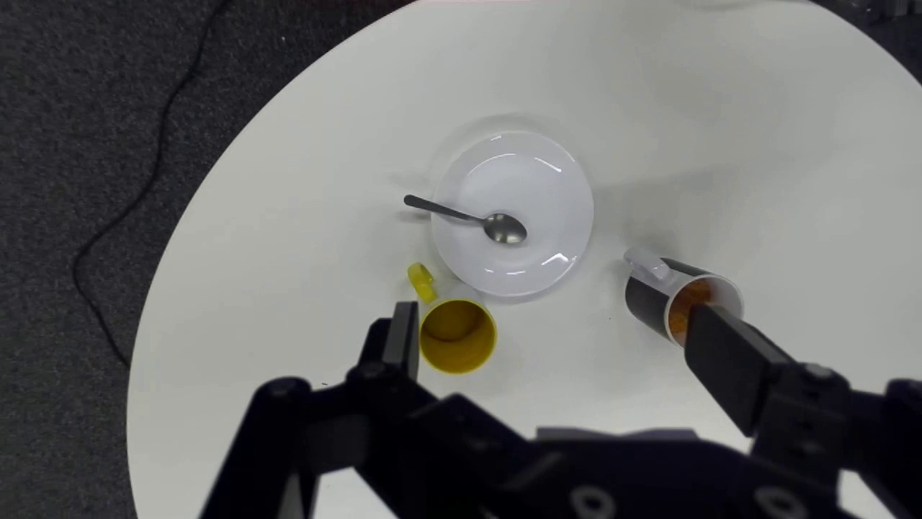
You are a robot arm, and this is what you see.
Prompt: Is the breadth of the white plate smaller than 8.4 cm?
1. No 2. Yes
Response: 1

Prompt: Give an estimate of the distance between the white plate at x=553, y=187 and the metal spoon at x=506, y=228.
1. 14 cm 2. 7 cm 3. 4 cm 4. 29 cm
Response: 2

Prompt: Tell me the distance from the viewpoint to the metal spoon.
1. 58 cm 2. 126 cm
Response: 1

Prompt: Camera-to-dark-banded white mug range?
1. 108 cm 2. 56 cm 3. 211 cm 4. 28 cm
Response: 2

